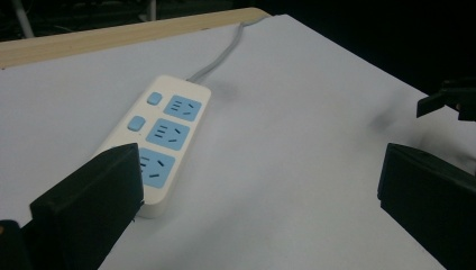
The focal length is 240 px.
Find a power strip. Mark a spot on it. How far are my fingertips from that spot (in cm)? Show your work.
Where the fingertips would meet: at (258, 151), depth ≈ 11.4 cm
Power strip: at (159, 123), depth ≈ 24.6 cm
Ahead = object depth − fingertip depth = 24.6 − 11.4 = 13.2 cm
Right of the fingertips ≈ -8.8 cm
Down from the fingertips ≈ -2.0 cm
Total distance = √(ahead² + right² + down²) = √(13.2² + (-8.8)² + (-2.0)²) = 16.0 cm
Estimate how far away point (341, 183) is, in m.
0.292
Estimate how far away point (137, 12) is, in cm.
176.4
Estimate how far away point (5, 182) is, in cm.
20.4
